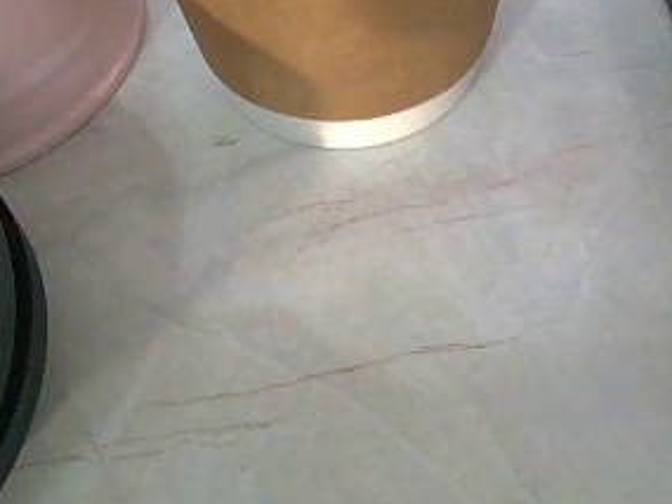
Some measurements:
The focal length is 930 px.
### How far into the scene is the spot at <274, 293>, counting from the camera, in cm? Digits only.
17.9

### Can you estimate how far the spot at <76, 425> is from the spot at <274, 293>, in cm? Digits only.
4.1

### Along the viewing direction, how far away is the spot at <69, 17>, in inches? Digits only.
7.3

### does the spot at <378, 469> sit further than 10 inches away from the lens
no

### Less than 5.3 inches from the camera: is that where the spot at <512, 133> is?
no

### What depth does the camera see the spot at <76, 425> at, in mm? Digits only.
169

